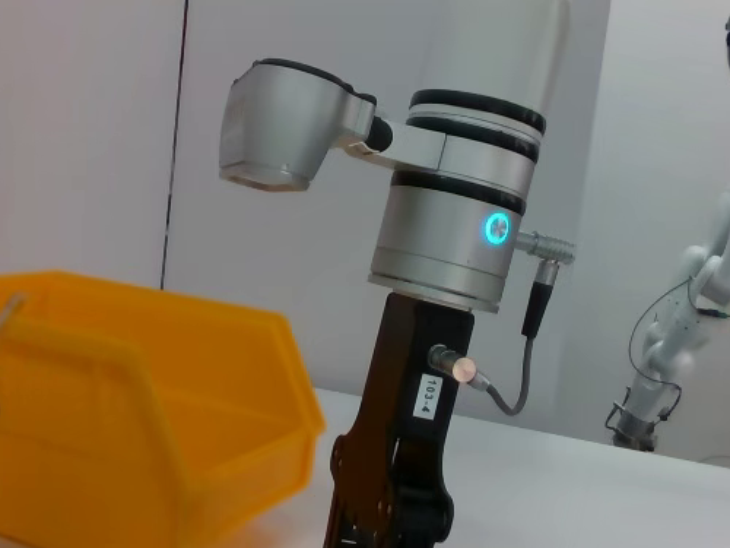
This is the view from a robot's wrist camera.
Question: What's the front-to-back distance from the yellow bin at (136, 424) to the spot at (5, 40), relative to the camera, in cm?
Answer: 22 centimeters

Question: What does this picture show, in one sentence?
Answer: It shows a silver robot arm with a black gripper beside a yellow-orange plastic bin, with another robot arm in the background.

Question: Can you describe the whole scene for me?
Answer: A silver robot arm with a glowing blue ring and a black gripper attached to its end reaches down over a white surface, with a cable plugged in at its side. A yellow-orange plastic bin sits blurred in the left foreground. Another pale robot arm is visible in the background on the right, against light-colored walls.

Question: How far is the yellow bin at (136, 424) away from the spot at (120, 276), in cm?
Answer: 45 centimeters

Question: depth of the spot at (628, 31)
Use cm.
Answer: 256 centimeters

